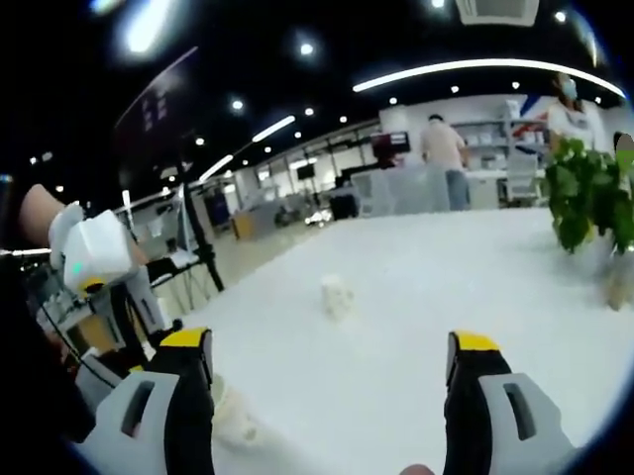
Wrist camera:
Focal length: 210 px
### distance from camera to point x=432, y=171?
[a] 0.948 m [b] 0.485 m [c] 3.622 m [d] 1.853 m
[a]

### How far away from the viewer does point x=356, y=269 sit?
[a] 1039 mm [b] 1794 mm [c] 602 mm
[c]

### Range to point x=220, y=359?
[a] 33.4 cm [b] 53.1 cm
[a]

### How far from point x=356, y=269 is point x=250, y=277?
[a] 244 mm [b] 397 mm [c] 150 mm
[b]

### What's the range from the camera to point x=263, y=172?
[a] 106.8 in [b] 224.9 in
[b]

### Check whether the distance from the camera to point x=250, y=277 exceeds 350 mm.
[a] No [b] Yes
[b]

